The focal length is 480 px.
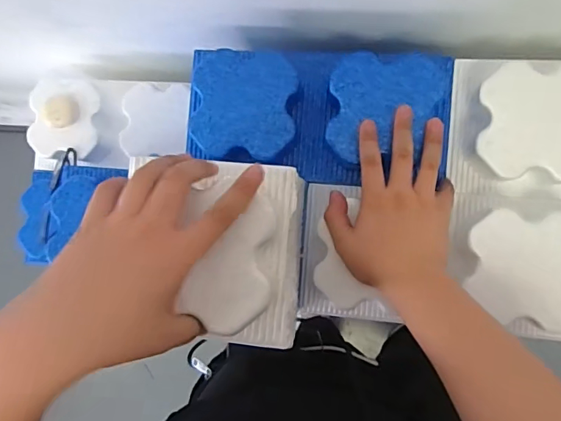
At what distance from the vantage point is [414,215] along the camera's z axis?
465 millimetres

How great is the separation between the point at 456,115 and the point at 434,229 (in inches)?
6.20

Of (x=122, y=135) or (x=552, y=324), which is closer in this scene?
(x=552, y=324)

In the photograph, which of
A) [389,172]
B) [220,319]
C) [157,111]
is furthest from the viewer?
[157,111]

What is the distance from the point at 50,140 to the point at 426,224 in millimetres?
557

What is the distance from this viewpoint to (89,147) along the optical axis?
0.71 m

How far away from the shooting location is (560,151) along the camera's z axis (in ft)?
1.61

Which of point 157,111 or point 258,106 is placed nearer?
point 258,106

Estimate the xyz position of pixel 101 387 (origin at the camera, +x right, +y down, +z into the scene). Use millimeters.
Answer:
(-574, 566, 1493)

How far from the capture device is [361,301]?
502 mm

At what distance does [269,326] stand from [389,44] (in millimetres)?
386

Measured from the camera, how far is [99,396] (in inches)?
58.73

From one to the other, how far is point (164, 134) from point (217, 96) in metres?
0.20

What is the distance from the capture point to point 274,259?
39.8 cm

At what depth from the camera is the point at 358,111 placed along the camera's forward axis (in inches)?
19.83

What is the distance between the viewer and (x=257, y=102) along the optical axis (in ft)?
1.70

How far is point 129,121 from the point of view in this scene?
2.295 feet

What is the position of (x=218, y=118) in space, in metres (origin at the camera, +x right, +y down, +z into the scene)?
(-0.068, -0.102, 0.520)

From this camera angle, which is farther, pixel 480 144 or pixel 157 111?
pixel 157 111

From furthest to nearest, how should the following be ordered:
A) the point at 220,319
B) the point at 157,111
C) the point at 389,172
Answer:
the point at 157,111 > the point at 389,172 > the point at 220,319

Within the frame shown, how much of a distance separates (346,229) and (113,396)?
1.32 metres

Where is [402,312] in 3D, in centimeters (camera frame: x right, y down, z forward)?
(11.1, 9.3, 44.2)

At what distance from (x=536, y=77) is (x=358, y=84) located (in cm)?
17.5
